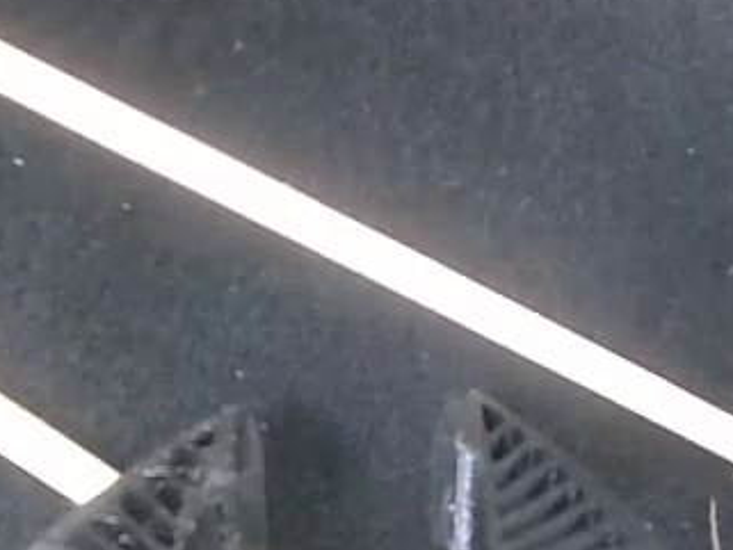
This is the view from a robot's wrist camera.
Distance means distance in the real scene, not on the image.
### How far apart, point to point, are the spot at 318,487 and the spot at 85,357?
around 0.034 m

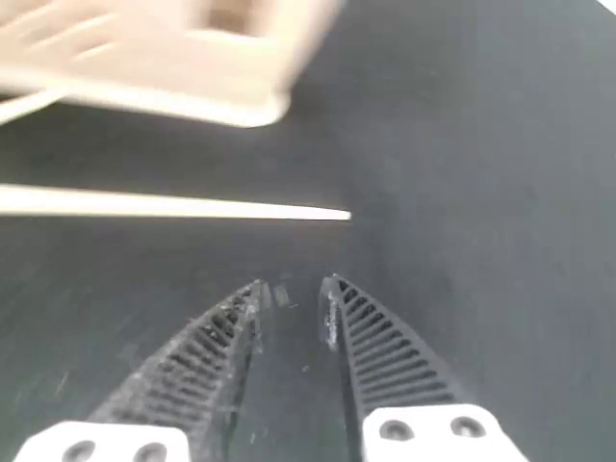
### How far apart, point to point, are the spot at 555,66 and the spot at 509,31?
around 0.045 m

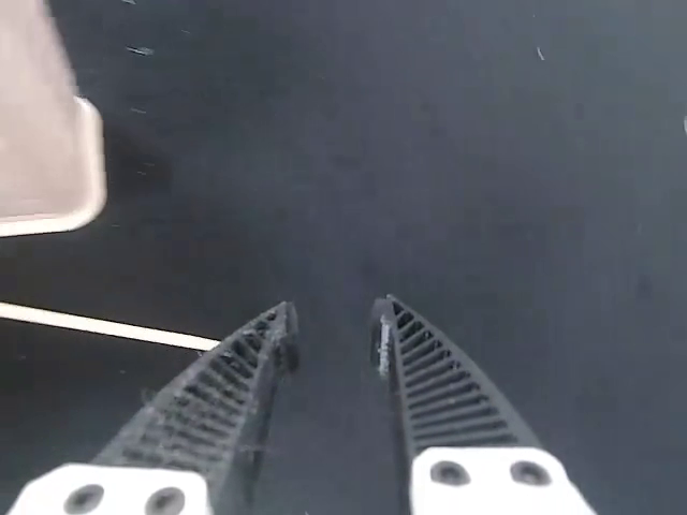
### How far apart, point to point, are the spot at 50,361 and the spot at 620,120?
around 0.351 m

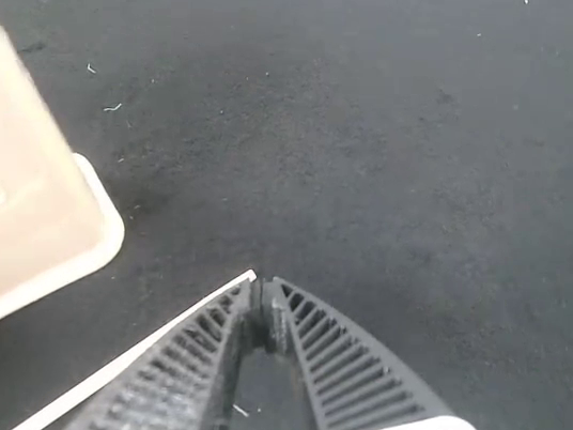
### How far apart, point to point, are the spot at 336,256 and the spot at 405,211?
around 0.039 m

